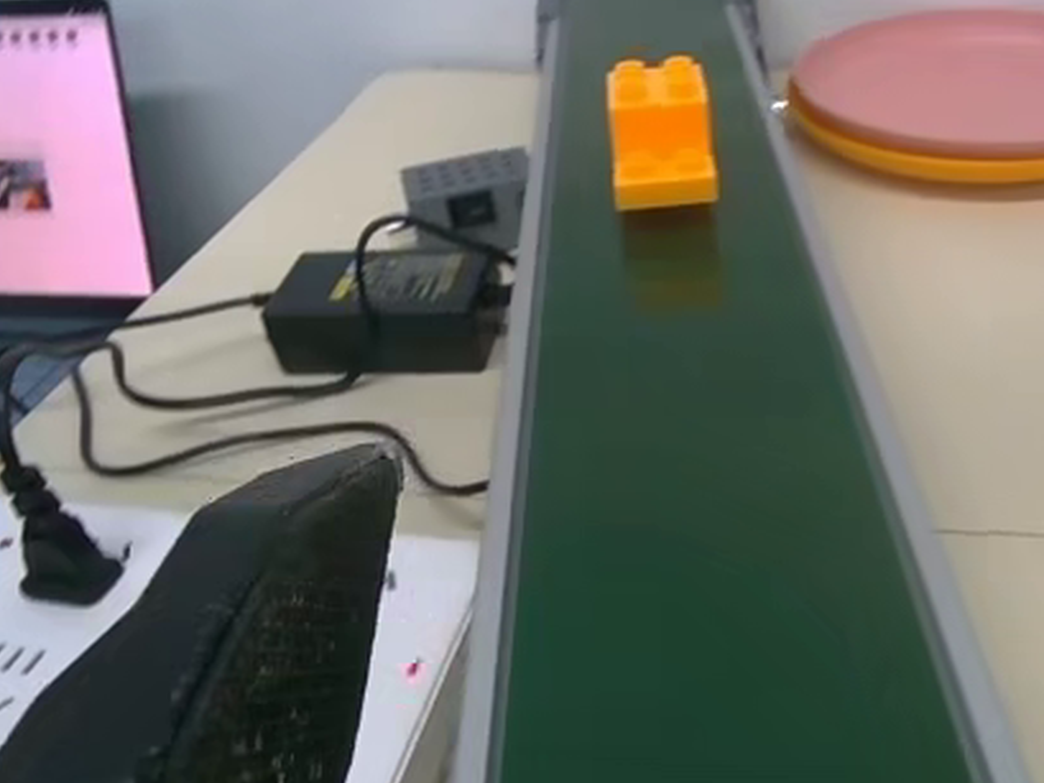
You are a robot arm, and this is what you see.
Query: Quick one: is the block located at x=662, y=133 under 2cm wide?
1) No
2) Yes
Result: 1)
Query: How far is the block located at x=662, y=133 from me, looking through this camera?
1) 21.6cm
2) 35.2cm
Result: 2)
